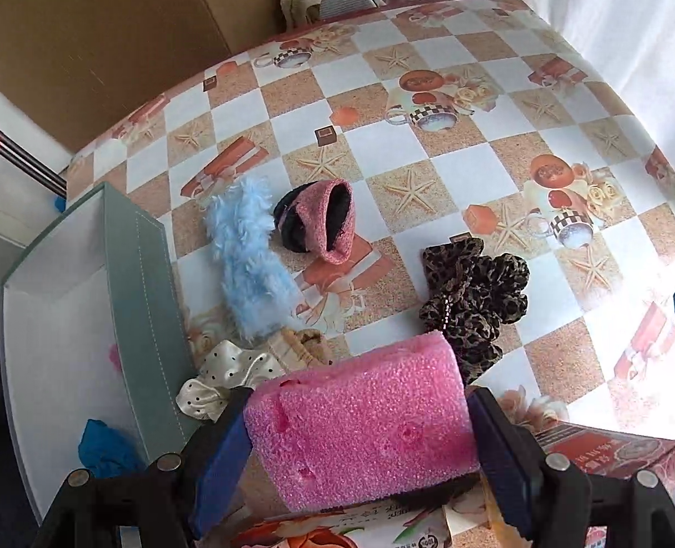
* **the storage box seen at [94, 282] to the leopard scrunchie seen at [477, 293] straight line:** 393 millimeters.
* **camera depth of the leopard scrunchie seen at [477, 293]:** 235 millimeters.
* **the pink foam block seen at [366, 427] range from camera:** 92 millimeters.
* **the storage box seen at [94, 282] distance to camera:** 322 millimeters.
